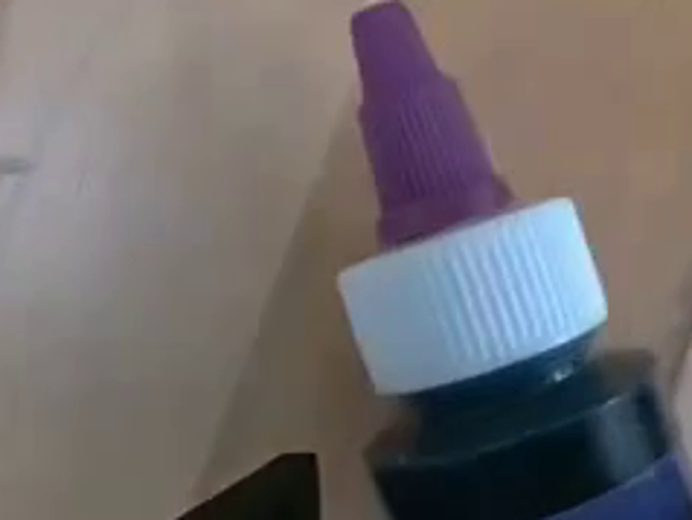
Question: Up or down: where is the small dark bottle in the image relative to the white cap at 481,294?
Answer: Down.

Question: For grasp planning: is the width of the white cap at 481,294 more than 30mm? Answer yes or no.
Answer: No.

